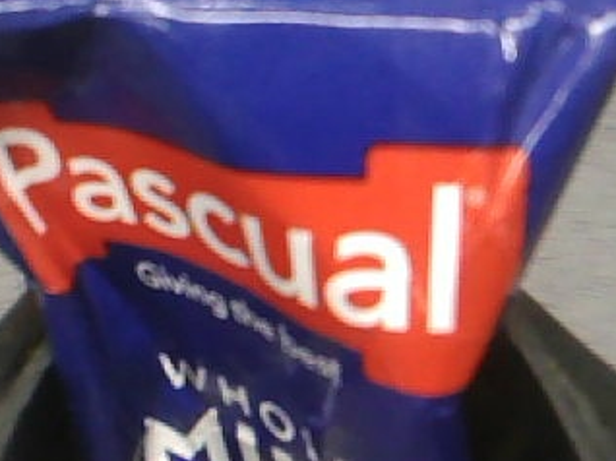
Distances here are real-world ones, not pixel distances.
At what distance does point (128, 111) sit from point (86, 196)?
1.1 centimetres

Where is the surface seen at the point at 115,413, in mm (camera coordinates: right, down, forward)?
(-20, 19, 99)

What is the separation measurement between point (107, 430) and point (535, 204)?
52 millimetres

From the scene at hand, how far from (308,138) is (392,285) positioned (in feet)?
0.047

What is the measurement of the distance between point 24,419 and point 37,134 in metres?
0.029

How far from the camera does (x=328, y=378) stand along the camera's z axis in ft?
0.278

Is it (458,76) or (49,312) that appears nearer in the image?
(458,76)

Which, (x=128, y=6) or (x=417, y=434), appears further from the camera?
(x=417, y=434)

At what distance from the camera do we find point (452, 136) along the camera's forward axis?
0.222 feet

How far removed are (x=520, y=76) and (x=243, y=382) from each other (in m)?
0.041

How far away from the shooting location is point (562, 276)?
352 millimetres

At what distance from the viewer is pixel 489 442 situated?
10.2 centimetres

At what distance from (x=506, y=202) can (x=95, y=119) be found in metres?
0.032

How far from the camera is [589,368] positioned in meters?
0.093

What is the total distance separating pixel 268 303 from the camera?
0.081 meters

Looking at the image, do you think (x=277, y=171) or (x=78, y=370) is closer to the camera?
(x=277, y=171)

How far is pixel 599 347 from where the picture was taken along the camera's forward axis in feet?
1.066

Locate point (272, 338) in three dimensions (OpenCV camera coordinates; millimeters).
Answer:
(-3, 9, 84)

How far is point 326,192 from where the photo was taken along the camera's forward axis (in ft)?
0.232

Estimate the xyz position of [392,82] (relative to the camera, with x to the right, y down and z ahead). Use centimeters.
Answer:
(0.6, -1.0, 6.6)

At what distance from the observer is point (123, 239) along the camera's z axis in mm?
82
